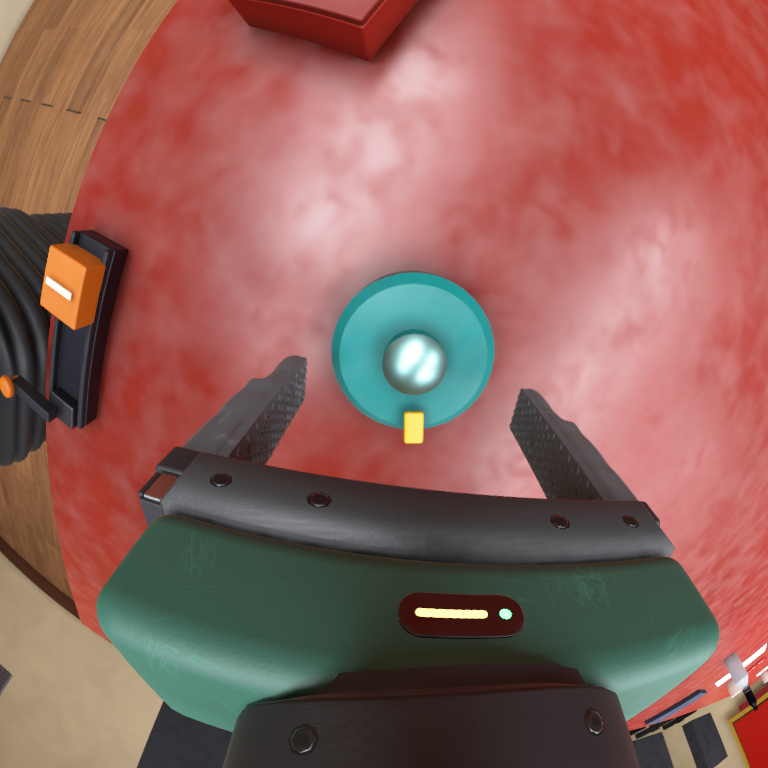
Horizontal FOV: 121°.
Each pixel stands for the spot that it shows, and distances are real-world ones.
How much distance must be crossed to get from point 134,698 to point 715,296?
371.8 cm

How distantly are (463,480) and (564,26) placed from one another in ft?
1.19

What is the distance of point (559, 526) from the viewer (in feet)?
0.21

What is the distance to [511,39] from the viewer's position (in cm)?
15.5

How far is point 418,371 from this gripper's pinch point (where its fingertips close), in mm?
17

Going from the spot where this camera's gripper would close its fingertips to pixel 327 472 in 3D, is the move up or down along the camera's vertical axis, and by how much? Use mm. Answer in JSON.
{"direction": "down", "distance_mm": 64}

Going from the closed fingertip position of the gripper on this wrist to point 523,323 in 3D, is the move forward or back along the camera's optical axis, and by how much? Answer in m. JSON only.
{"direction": "forward", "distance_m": 0.044}

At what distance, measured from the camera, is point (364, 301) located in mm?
201

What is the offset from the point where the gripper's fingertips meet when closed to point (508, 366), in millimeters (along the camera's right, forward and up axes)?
(71, 55, 17)

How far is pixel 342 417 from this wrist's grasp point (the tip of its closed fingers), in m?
0.09

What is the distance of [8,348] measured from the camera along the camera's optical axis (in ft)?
0.85

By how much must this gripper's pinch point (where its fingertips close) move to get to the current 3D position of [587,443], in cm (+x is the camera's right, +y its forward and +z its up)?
(6.6, -5.8, -1.8)

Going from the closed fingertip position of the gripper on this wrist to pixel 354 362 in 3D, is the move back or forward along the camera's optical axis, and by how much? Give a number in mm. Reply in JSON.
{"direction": "forward", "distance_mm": 29}

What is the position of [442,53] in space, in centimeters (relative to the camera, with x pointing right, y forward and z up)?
(3.8, 16.4, 21.4)

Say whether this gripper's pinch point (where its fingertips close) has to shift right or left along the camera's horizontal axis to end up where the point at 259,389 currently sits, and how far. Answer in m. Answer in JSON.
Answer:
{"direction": "left", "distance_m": 0.063}

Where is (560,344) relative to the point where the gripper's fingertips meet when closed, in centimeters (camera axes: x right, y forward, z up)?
(10.8, 4.7, 3.3)

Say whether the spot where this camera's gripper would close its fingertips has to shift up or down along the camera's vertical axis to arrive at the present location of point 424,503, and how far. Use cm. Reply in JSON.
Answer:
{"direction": "down", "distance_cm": 1.9}

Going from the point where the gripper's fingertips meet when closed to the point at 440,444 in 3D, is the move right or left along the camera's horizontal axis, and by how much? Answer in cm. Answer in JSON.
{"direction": "right", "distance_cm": 2.7}

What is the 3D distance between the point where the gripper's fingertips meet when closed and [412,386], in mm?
15

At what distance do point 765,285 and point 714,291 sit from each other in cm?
8.7
